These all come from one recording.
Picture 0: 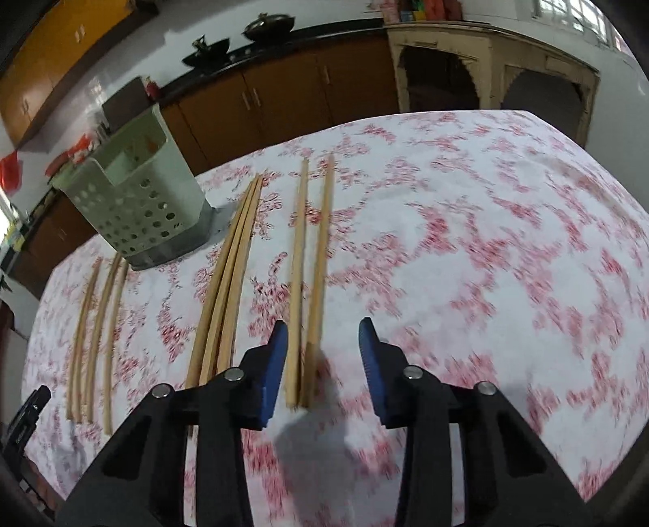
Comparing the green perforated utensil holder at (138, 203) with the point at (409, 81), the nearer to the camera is the green perforated utensil holder at (138, 203).
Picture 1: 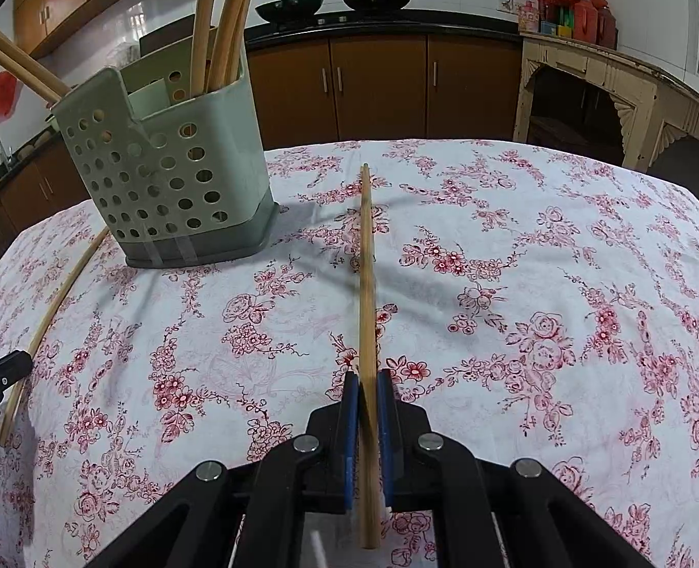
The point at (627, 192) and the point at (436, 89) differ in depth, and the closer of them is the point at (627, 192).
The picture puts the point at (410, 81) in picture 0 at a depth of 1031 millimeters.
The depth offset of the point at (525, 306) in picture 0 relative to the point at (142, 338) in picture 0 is -52 millimeters.
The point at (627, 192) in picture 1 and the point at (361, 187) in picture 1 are 302 millimeters apart.
